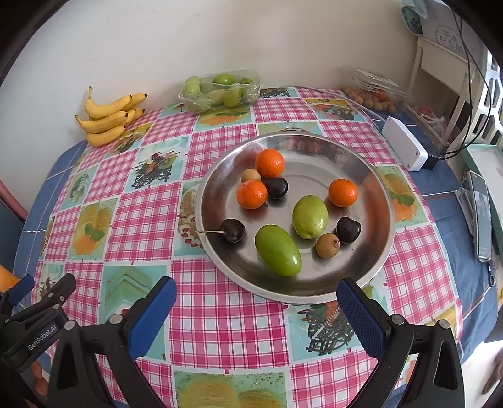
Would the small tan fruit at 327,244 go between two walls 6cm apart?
Yes
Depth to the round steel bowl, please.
26.9cm
